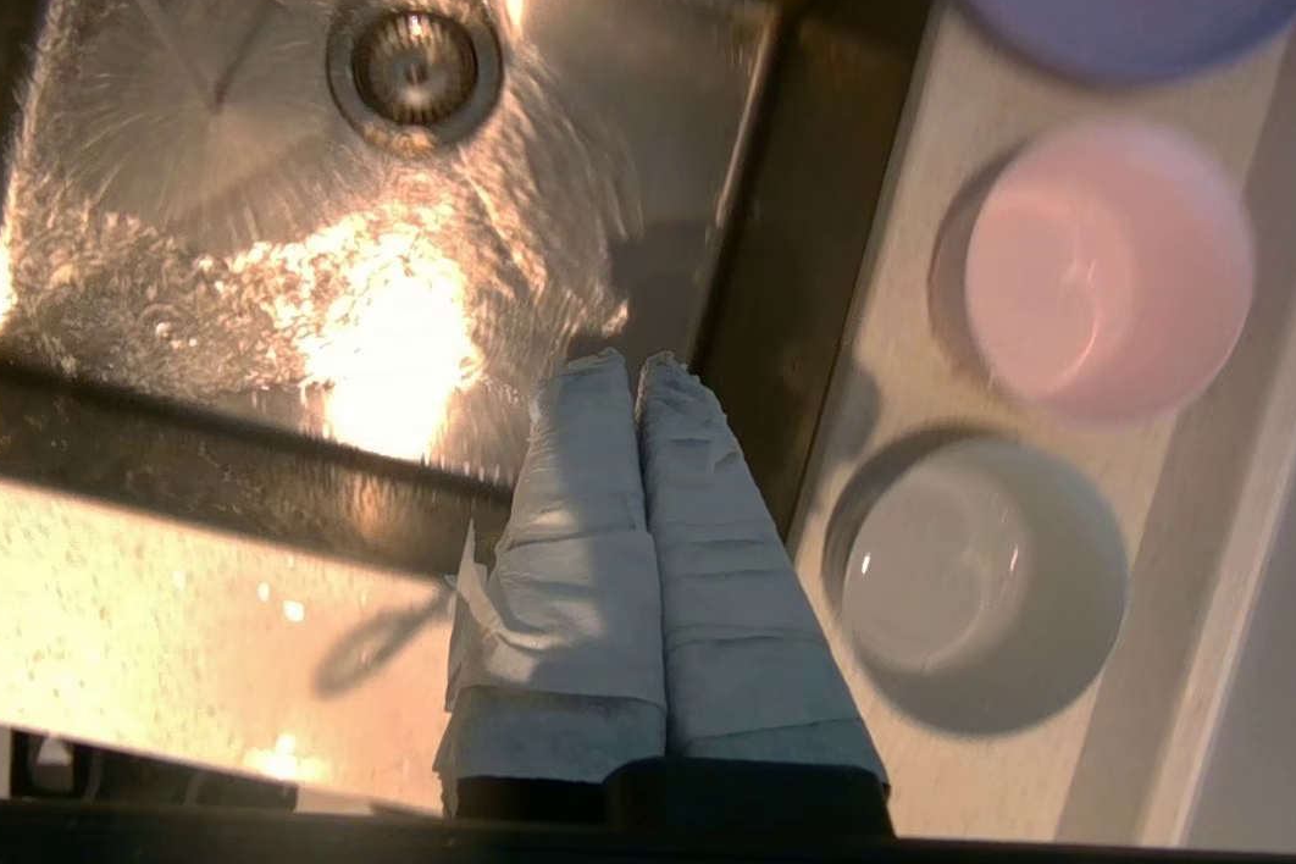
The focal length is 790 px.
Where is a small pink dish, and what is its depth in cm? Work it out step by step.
Location: (1105, 267)
Opposite edges: (1075, 419), (1145, 122)
Apparent span = √((1145 - 1075)² + (419 - 122)²) = 305 px
Real span ≈ 12.0 cm
Depth = focal length · real span / apparent span = 790 · 12.0 / 305 = 31.1 cm
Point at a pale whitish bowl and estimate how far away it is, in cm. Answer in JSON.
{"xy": [975, 585], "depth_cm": 36.4}
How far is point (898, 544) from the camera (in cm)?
35.8
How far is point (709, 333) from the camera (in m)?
0.546
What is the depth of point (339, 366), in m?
0.544
